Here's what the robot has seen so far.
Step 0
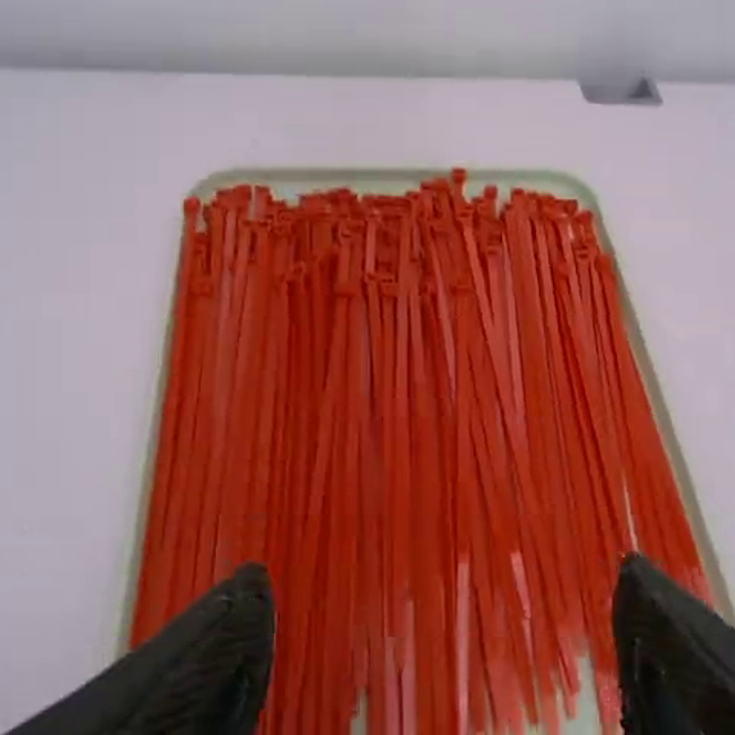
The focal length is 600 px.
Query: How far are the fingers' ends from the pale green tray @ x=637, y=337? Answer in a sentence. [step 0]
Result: It's 28.0 cm.
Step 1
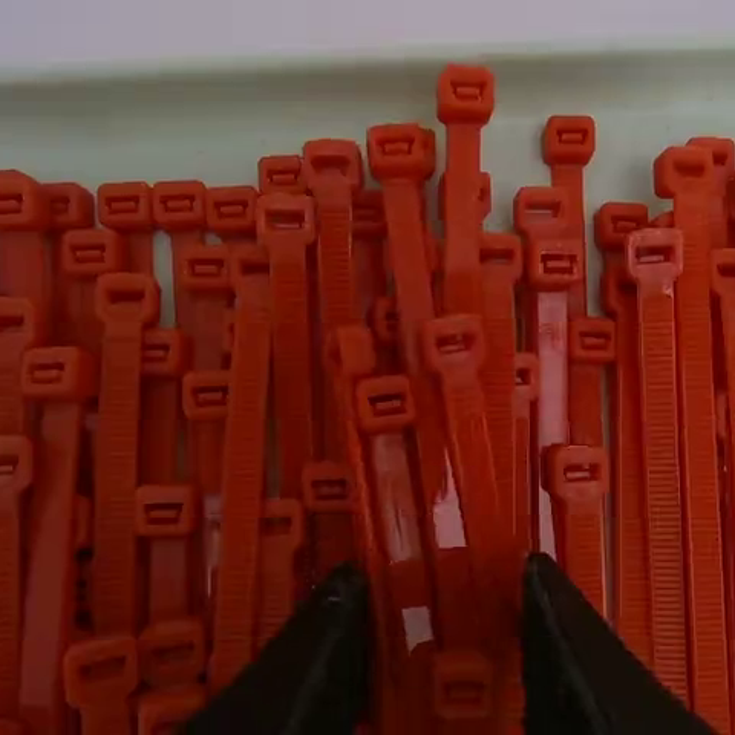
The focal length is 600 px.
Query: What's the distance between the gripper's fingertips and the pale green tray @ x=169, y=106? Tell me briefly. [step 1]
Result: Approximately 9.7 cm.
